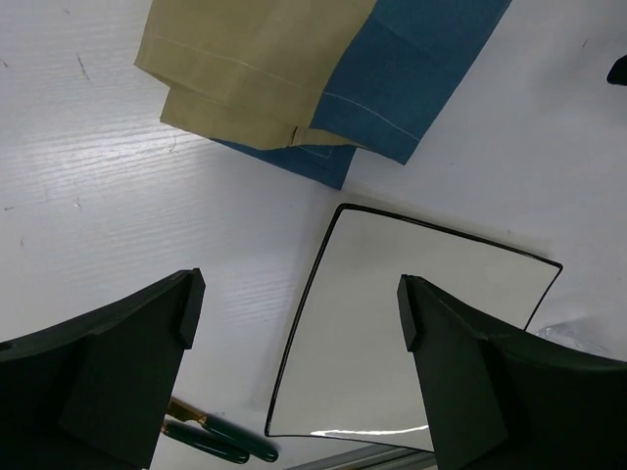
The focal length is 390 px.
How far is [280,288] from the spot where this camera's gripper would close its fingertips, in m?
0.17

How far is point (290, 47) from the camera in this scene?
0.20m

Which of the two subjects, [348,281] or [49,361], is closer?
[49,361]

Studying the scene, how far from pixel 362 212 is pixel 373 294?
8.2 cm

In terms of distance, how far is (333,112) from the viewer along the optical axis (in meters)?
0.24

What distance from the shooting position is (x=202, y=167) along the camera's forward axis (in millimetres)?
282

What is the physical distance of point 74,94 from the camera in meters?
0.25

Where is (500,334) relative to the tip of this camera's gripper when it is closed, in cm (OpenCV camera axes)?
(4.9, 0.5, -6.2)

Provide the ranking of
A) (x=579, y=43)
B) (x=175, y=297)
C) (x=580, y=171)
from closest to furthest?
1. (x=175, y=297)
2. (x=579, y=43)
3. (x=580, y=171)

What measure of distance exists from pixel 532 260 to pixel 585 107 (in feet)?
0.44

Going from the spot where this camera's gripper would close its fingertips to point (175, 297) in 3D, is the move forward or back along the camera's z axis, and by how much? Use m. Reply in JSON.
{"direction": "back", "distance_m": 0.019}

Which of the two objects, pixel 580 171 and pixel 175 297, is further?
pixel 580 171

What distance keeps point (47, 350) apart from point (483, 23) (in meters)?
0.27

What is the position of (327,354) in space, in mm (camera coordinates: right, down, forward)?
(13, 104, 343)

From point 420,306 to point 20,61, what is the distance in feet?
0.94

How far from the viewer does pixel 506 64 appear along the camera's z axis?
0.29 m

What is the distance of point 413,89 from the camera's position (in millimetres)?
253

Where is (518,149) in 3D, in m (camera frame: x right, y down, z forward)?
(0.171, -0.075, 0.319)

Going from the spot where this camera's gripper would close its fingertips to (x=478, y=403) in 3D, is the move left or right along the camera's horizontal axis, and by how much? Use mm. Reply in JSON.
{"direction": "right", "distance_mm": 42}

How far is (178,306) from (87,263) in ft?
0.65

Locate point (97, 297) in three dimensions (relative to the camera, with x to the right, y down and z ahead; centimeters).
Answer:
(-16.8, 4.6, 29.7)

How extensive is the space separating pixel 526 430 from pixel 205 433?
13.47 inches

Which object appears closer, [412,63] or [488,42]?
[412,63]

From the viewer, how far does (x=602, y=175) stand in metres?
0.34

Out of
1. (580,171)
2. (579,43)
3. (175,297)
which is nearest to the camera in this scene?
(175,297)

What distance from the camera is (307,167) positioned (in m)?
0.29

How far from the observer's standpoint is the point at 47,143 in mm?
261
